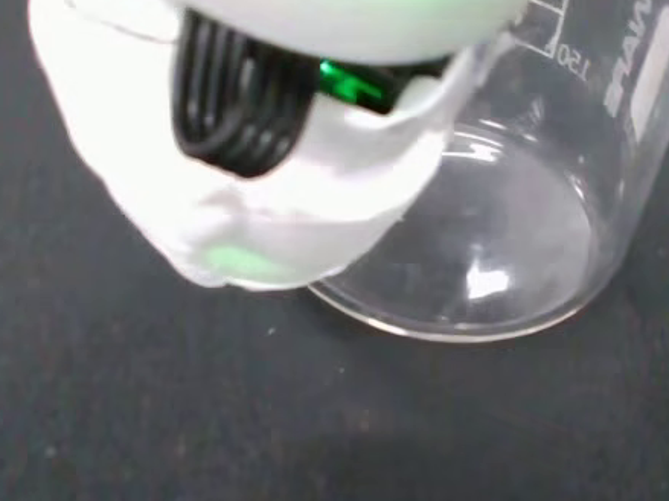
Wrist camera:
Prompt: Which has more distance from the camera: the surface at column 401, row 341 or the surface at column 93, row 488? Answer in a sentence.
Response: The surface at column 401, row 341 lies farther out.

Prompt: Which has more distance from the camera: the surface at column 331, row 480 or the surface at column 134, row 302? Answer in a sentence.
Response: The surface at column 134, row 302 lies farther out.

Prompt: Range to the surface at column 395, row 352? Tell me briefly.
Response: Around 5.7 in.

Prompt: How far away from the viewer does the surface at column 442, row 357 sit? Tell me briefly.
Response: Close to 5.7 in.

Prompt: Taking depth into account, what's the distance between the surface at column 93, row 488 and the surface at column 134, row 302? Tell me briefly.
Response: Estimated: 1.3 in.

